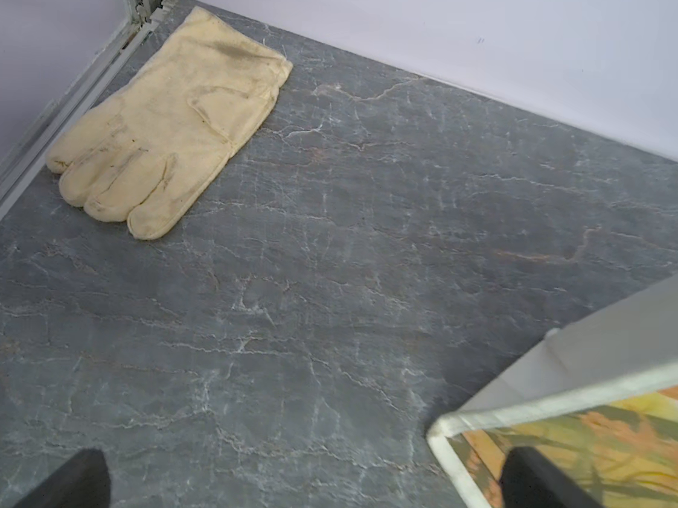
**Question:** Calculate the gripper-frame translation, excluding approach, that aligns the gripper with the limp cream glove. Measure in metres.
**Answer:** 0.115 meters left, 0.001 meters up

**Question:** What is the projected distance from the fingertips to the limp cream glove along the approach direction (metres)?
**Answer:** About 0.317 meters

